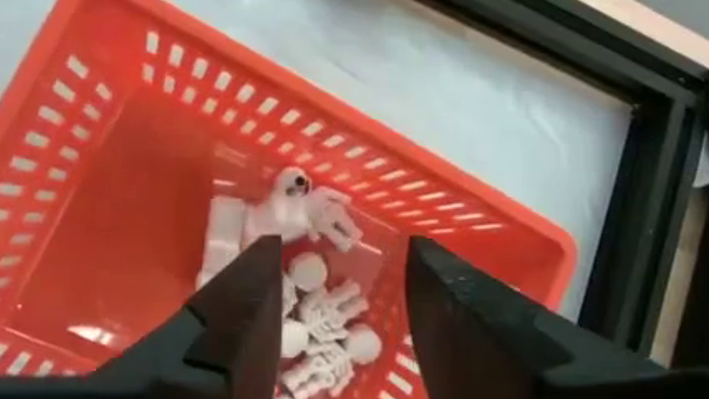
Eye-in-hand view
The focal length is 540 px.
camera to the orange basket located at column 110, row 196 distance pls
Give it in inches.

I'd say 6.6 in.

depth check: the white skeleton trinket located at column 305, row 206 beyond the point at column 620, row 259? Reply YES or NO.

NO

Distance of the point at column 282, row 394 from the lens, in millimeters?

Close to 179 mm.

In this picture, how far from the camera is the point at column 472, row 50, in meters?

Around 0.217 m.

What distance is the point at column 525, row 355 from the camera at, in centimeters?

Looks like 6.6 cm.

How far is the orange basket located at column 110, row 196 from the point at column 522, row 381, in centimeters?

The distance is about 14.3 cm.

